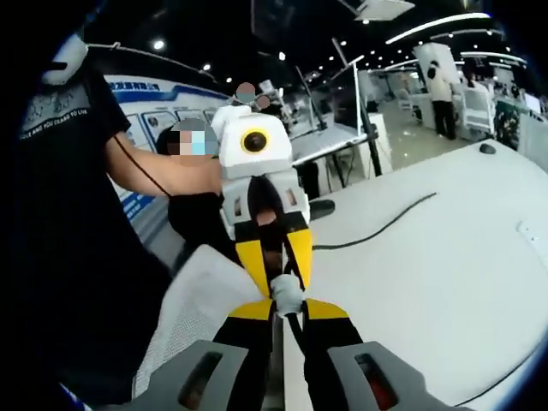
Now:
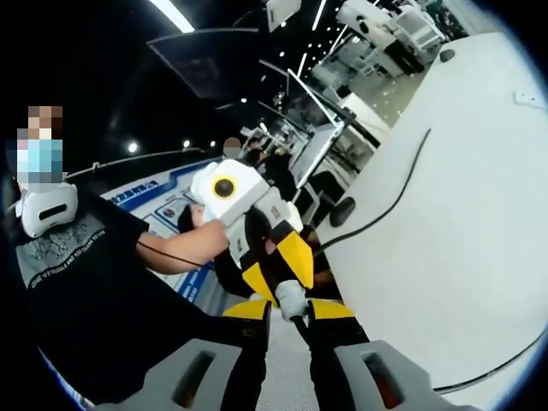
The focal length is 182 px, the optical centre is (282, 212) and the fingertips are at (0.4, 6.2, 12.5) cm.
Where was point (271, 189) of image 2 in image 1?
[291, 170]
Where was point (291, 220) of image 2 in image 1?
[305, 214]
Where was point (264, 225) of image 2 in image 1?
[274, 203]
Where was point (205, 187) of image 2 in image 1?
[235, 131]
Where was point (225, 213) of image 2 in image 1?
[235, 166]
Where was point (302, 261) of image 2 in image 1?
[307, 261]
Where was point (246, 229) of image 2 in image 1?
[248, 194]
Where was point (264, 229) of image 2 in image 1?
[272, 207]
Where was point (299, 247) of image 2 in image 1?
[308, 246]
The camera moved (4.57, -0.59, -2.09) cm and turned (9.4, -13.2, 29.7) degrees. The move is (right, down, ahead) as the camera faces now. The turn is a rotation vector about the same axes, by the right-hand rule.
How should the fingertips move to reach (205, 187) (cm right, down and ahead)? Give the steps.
Match in image 1: (235, 131)
Lens distortion: too large to triangulate
Depth by eye ≈ 19.3 cm
Right of the camera ≈ -8.7 cm
Down from the camera ≈ -2.9 cm
From the fingertips = (right, down, depth) - fingertips = (-8.7, -2.9, 19.3) - (0.4, 6.2, 12.5) = (-9.1, -9.1, 6.8) cm
Would closing now pinch that exact spot? no
